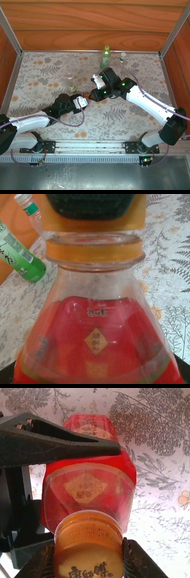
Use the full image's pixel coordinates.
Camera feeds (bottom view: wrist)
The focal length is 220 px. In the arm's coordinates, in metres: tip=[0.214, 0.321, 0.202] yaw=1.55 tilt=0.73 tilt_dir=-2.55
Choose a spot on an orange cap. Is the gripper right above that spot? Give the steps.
Orange cap: at (87, 559)
Going straight down, the gripper lands at: (87, 552)
Gap right in the picture ≈ 0.006 m
Gap up in the picture ≈ 0.001 m
Picture right, in the arm's axes = (cos(yaw), sin(yaw)) = (cos(1.55), sin(1.55)) = (0.021, 1.000)
Picture up, in the arm's axes = (-sin(yaw), cos(yaw)) = (-1.000, 0.021)
Move = gap right * picture right + gap up * picture up = 0.006 * (0.021, 1.000) + 0.001 * (-1.000, 0.021) = (-0.001, 0.006) m
Goal = tip + move = (0.214, 0.321) + (-0.001, 0.006) = (0.213, 0.327) m
Distance to move = sqrt((-0.001)^2 + 0.006^2) = 0.006 m
Lined up (within 0.02 m)? 0.006 < 0.02, so yes
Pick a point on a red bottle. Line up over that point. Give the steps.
Red bottle: at (90, 474)
Going straight down, the gripper lands at: (87, 552)
Gap right in the picture ≈ -0.006 m
Gap up in the picture ≈ 0.037 m
Picture right, in the arm's axes = (cos(yaw), sin(yaw)) = (cos(1.55), sin(1.55)) = (0.021, 1.000)
Picture up, in the arm's axes = (-sin(yaw), cos(yaw)) = (-1.000, 0.021)
Move = gap right * picture right + gap up * picture up = -0.006 * (0.021, 1.000) + 0.037 * (-1.000, 0.021) = (-0.037, -0.005) m
Goal = tip + move = (0.214, 0.321) + (-0.037, -0.005) = (0.177, 0.316) m
Distance to move = sqrt((-0.037)^2 + (-0.005)^2) = 0.037 m
Already lined up (within 0.02 m)? 0.037 >= 0.02, so no
